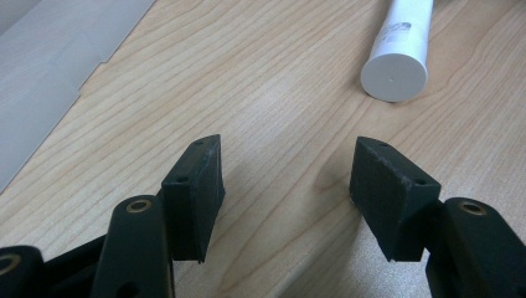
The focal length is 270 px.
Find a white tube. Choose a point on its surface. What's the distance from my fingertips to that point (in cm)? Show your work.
Where the fingertips would meet: pixel (286, 167), depth ≈ 11.4 cm
White tube: pixel (400, 52), depth ≈ 10.8 cm
Ahead = object depth - fingertip depth = 10.8 - 11.4 = -0.6 cm
Right of the fingertips ≈ 4.6 cm
Down from the fingertips ≈ -4.6 cm
Total distance = √(ahead² + right² + down²) = √((-0.6)² + 4.6² + (-4.6)²) = 6.5 cm
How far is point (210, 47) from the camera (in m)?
0.147
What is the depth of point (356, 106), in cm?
12.8
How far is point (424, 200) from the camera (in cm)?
6.5
